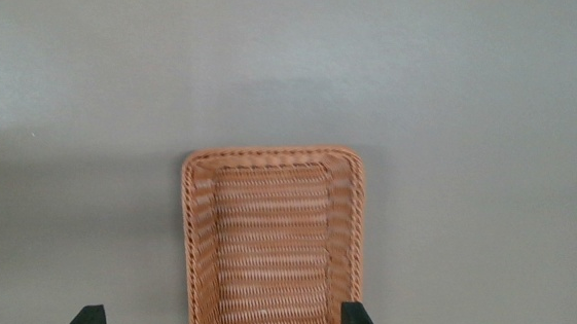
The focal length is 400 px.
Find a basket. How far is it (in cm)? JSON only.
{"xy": [274, 214], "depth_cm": 60.3}
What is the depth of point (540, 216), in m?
0.59
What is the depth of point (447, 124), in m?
0.58
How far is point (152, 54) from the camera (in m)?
0.57
